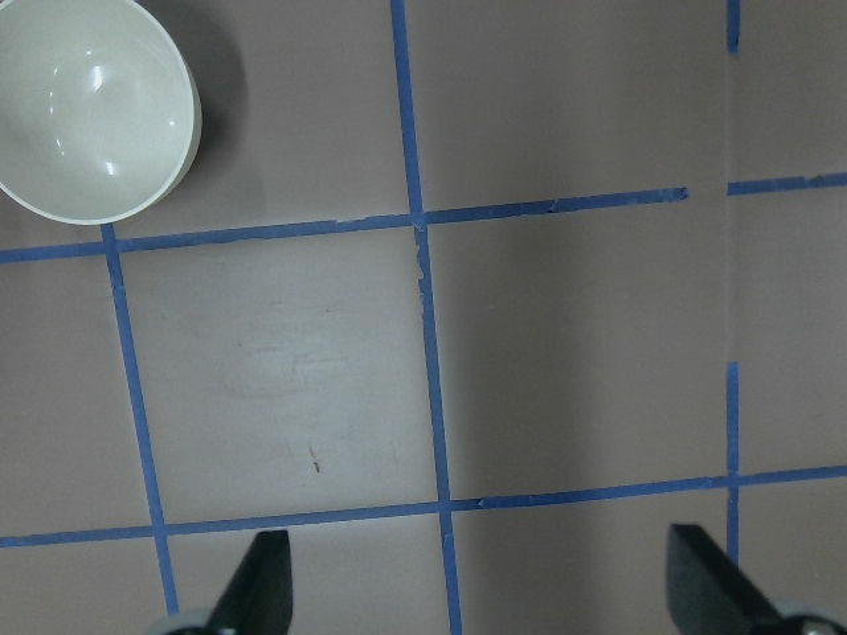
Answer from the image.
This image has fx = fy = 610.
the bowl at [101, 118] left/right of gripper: left
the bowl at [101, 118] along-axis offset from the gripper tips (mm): 314
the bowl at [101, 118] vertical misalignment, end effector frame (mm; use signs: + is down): -173
